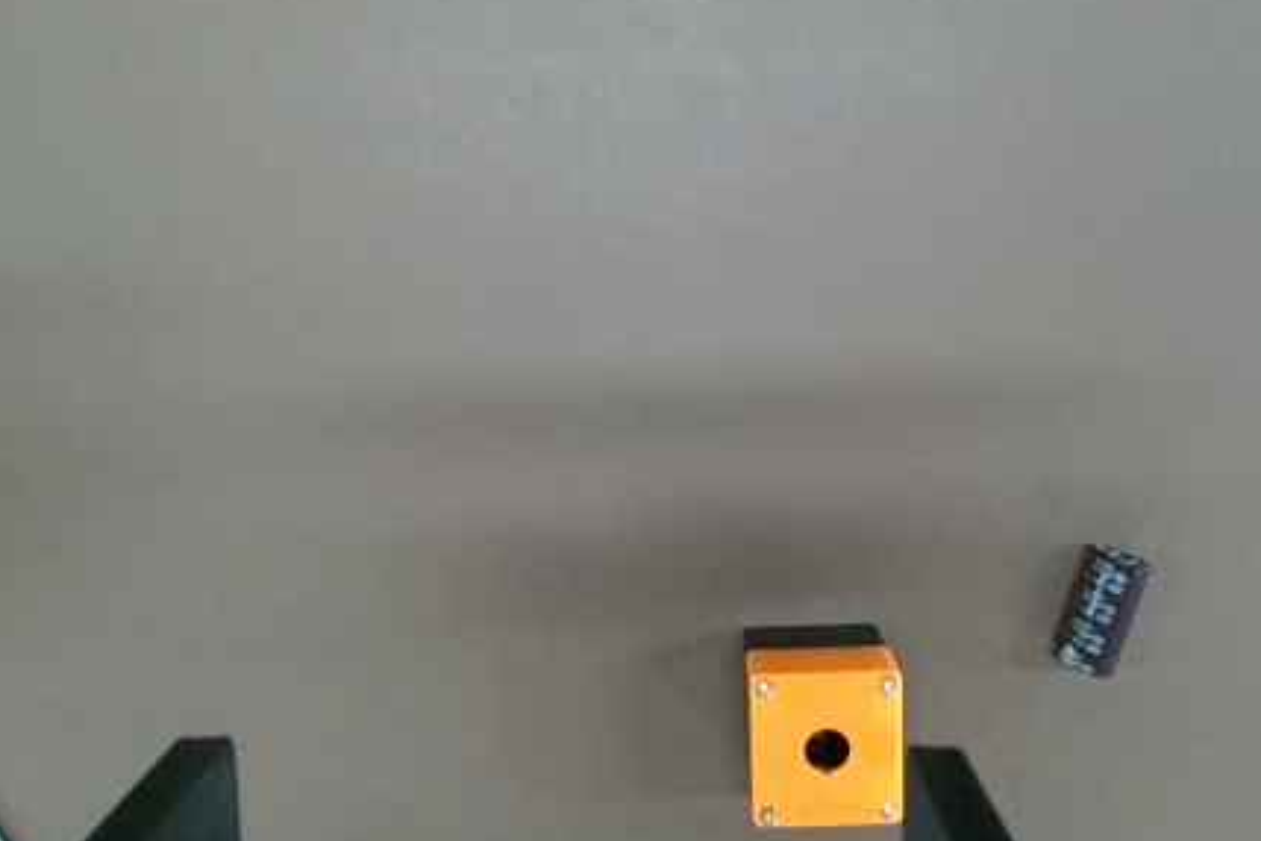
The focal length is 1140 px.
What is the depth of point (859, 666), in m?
0.543
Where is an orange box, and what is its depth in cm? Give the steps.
Pixel: (821, 701)
Endpoints: (750, 728), (899, 724)
Apparent size = √((899 − 750)² + (728 − 724)²) = 149 px
Physical size ≈ 7.1 cm
Distance from the camera = focal length × physical size / apparent size = 1140 × 7.1 / 149 = 54.3 cm
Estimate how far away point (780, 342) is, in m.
0.576
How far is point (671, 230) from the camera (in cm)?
56.9
